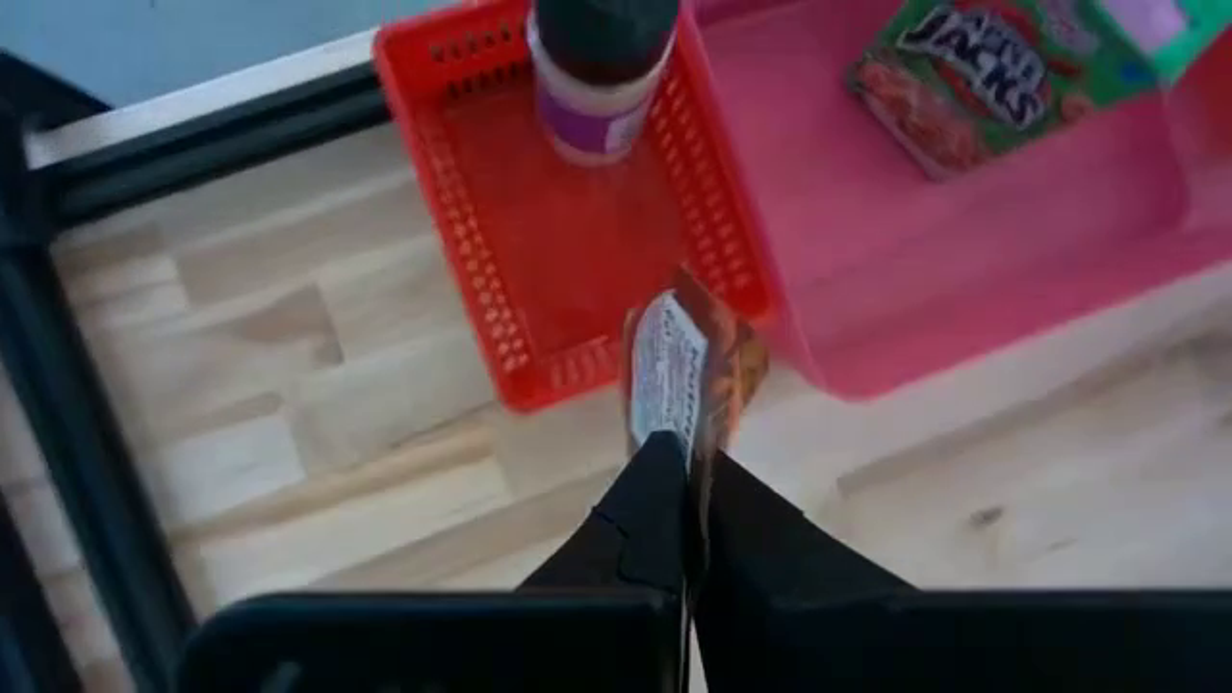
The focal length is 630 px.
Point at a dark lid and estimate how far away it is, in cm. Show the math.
Position in the image: (605, 37)
Edge pixels: (541, 41), (667, 41)
Size in the image = 667 - 541 = 126 px
Physical size ≈ 3.8 cm
Distance from the camera = focal length * physical size / size in the image = 630 * 3.8 / 126 = 19.0 cm
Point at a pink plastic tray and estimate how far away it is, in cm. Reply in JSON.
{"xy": [930, 268], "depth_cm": 30.6}
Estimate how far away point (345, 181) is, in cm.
28.2
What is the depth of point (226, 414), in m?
0.279
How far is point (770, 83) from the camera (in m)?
0.296
